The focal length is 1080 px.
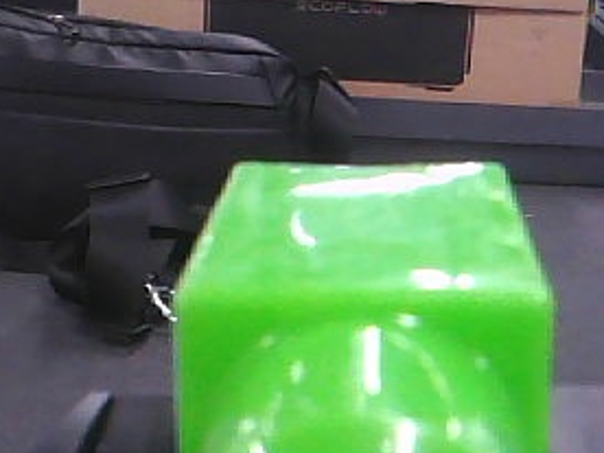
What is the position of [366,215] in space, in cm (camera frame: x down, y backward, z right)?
(-0.1, -9.8, 0.6)

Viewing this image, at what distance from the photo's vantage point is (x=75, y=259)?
0.720m

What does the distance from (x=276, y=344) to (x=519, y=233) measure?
0.025 metres

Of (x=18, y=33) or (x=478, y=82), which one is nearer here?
(x=18, y=33)

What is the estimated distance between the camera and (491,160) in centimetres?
98.1

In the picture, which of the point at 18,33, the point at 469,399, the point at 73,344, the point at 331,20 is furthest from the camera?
the point at 331,20

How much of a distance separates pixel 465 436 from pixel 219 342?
2.1 centimetres

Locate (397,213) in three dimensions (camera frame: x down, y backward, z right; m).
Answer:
(-0.001, -0.099, 0.009)

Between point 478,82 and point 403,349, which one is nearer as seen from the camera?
point 403,349

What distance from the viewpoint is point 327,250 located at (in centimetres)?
9.2

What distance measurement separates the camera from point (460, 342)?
0.085m

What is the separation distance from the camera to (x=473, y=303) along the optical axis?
86 mm

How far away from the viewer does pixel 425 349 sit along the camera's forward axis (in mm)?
84

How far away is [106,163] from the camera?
2.627 ft

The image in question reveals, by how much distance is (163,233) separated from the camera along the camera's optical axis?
2.475ft

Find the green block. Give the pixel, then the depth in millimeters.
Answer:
(366, 333), 85 millimeters

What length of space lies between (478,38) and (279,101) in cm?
22.0

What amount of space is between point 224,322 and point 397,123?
877mm
